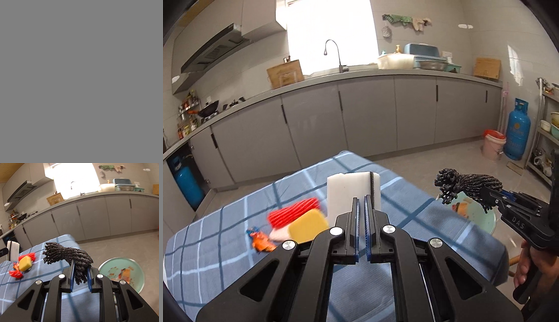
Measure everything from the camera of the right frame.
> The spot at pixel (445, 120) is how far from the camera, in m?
The camera is 1.26 m from the spot at pixel (445, 120).
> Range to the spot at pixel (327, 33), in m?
Somewhere near 1.15 m.
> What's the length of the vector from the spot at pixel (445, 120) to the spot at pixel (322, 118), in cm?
approx 111 cm
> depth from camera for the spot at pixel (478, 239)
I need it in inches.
Roughly 7 in.
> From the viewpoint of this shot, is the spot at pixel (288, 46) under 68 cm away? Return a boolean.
false
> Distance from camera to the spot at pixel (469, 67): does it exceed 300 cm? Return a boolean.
false
